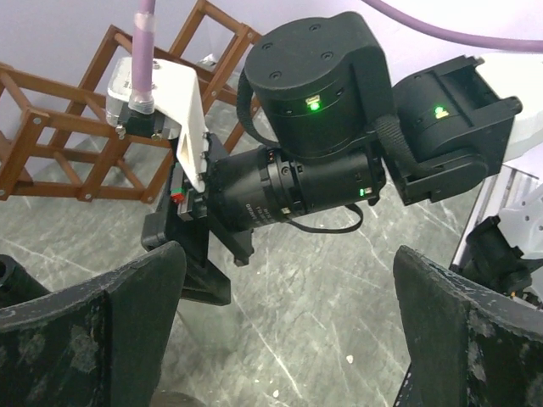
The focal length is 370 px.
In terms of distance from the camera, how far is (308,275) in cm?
55.9

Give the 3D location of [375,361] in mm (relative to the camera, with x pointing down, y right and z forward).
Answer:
(213, 140, 479)

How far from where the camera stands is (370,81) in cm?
18.9

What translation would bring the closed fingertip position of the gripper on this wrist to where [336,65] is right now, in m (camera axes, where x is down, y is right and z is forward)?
(-0.084, 0.024, 0.024)

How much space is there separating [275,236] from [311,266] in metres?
0.08

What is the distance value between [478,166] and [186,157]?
7.09 inches

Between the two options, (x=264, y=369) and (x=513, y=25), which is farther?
(x=513, y=25)

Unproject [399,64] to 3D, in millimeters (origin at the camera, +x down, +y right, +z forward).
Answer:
(-263, 242, 674)

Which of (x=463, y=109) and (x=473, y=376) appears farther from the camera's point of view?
(x=463, y=109)

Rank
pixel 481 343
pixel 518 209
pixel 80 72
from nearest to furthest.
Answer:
pixel 481 343
pixel 518 209
pixel 80 72

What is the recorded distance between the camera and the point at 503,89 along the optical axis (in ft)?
0.71

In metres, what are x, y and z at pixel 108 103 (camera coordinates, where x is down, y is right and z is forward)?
(-0.054, -0.087, 0.205)

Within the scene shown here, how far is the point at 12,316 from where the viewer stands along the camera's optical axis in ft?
0.25

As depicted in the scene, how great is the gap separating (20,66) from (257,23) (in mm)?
449

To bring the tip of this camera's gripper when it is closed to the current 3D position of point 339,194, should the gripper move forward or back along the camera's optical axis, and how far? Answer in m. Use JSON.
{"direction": "forward", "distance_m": 0.090}

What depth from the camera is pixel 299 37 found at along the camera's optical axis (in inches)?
7.61

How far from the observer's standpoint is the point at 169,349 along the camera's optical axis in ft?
1.64

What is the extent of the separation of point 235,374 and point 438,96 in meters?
0.41

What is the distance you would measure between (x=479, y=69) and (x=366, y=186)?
0.11 m

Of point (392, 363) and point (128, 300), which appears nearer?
point (128, 300)

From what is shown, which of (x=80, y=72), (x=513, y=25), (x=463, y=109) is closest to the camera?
(x=463, y=109)

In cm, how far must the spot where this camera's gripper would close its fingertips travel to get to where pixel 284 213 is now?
10.5

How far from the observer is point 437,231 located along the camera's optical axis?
0.60m

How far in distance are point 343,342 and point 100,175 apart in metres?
0.42

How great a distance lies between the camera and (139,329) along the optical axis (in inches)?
4.32

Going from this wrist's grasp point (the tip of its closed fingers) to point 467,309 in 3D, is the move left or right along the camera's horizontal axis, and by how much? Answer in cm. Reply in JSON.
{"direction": "right", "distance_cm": 3.7}

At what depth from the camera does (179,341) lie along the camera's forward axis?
0.51m
